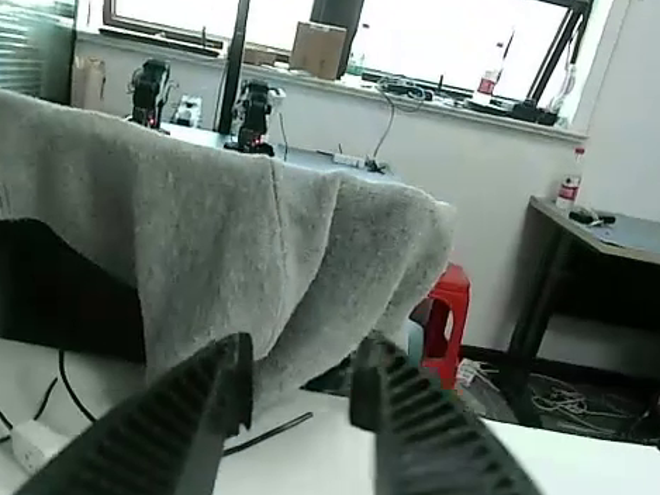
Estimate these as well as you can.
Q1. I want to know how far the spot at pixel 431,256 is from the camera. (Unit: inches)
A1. About 22.0 in.

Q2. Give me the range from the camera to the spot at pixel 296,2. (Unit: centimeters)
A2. It's roughly 209.2 cm from the lens.

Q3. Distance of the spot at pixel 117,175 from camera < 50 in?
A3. Yep.

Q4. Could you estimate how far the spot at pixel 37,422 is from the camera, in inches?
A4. Approximately 18.0 in.

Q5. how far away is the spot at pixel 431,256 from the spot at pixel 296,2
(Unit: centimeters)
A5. It comes to 174.6 cm.

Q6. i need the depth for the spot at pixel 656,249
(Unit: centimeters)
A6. Depth: 187.5 cm.

